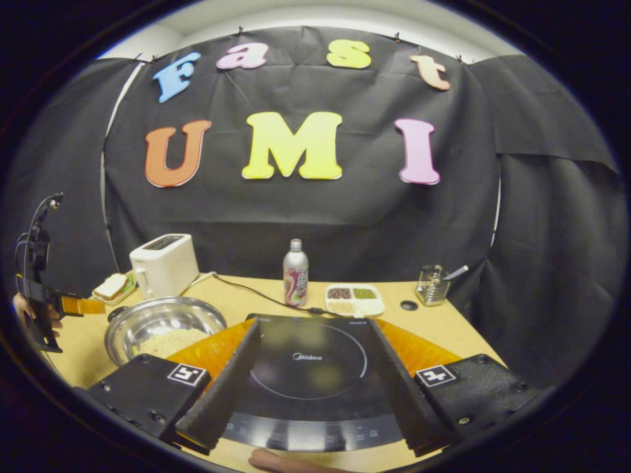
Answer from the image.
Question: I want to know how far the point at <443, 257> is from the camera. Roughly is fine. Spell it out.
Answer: seventy-nine centimetres

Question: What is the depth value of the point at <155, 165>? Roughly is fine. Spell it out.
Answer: sixty-three centimetres

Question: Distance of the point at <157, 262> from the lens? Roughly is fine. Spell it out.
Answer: forty-five centimetres

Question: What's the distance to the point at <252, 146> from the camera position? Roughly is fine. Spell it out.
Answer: sixty-nine centimetres

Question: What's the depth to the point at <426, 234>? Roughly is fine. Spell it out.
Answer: seventy-seven centimetres

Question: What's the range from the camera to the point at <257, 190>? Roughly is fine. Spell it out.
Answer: seventy-four centimetres

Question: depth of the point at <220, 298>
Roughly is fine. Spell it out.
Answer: fifty-six centimetres

